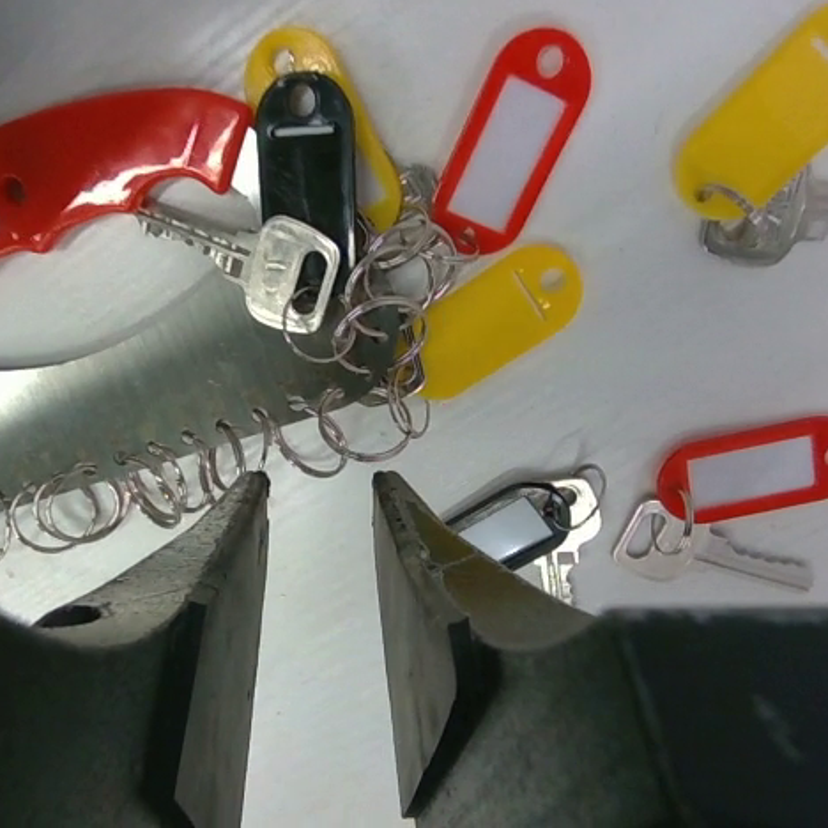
* **the yellow key @ 528,296 width estimate:** 2.1 cm
* **physical length of the yellow key @ 528,296:** 4.2 cm
* **distance camera to the yellow key @ 528,296:** 16.1 cm
* **the silver key @ 264,260 depth (from camera):** 15.8 cm
